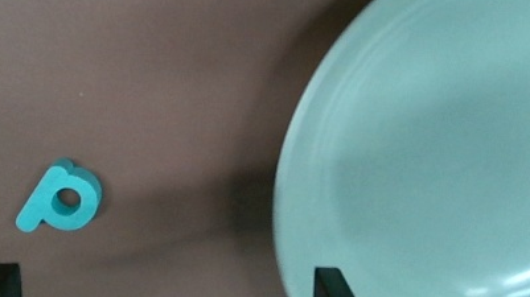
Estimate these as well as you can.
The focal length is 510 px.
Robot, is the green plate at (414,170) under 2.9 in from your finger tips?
no
